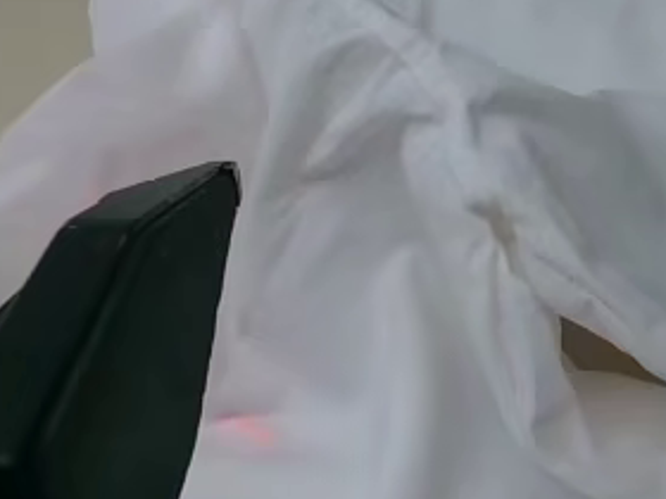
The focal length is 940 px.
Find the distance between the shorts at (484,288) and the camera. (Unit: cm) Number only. 19.7
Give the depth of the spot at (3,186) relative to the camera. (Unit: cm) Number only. 27.1
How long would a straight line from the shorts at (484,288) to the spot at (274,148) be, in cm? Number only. 5.4
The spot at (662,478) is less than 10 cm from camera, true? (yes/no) no
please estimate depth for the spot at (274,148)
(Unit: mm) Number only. 204
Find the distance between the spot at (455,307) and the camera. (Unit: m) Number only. 0.209
